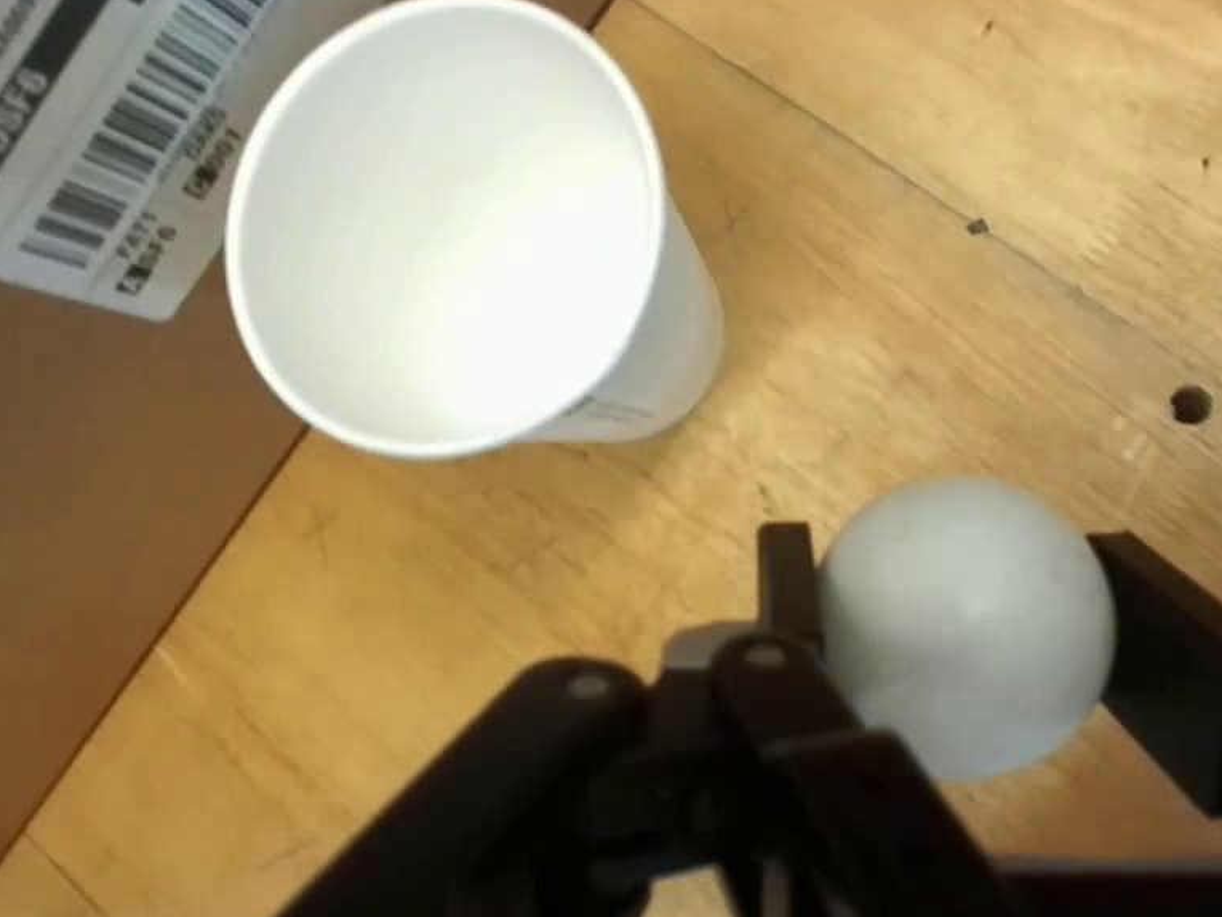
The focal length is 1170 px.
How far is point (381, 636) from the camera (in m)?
0.33
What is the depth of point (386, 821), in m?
0.10
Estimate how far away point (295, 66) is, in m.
0.24
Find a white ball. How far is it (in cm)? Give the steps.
Pixel: (968, 604)
Opposite edges: (845, 525), (1084, 716)
Span in pixels = sqrt((1084 - 845)^2 + (716 - 525)^2) = 306 px
Real span: about 3.8 cm
Distance from the camera = focal length * real span / span in pixels = 1170 * 3.8 / 306 = 14.5 cm
